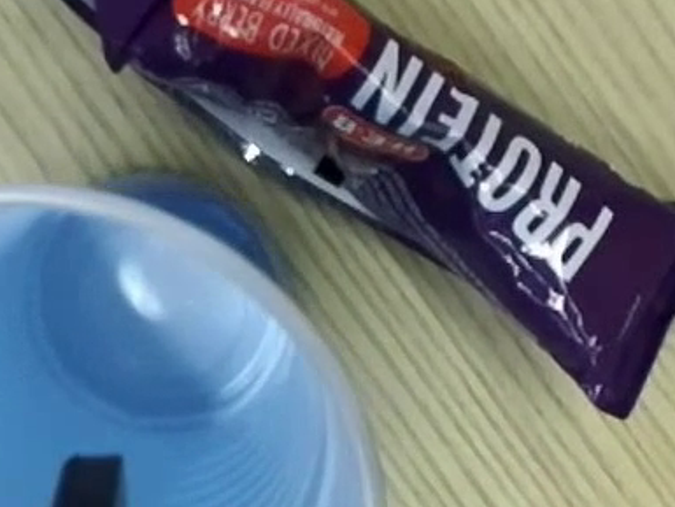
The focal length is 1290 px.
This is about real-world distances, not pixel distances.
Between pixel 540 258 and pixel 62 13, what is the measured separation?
0.114 metres

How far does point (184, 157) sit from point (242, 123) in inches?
1.05

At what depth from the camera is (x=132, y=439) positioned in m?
0.283

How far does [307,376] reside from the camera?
272mm

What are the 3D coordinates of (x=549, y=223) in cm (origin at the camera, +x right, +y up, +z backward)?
(3.9, 0.5, -24.5)

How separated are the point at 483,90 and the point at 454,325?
58mm

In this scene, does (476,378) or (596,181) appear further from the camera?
(476,378)

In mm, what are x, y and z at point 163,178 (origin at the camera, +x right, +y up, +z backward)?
(-38, 16, -278)

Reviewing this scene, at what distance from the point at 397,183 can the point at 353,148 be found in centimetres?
1.2

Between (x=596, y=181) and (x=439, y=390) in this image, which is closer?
(x=596, y=181)

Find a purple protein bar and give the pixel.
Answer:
(395, 125)

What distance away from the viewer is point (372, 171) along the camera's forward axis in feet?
0.838

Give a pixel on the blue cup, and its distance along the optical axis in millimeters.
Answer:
(220, 441), 277 millimeters

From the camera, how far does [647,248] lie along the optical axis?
0.254 m

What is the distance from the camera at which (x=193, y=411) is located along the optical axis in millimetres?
286

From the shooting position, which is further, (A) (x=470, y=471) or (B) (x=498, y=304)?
(A) (x=470, y=471)

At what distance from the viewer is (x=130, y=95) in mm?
278

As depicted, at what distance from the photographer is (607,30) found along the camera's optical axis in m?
0.274

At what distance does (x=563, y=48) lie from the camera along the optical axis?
27.4 centimetres
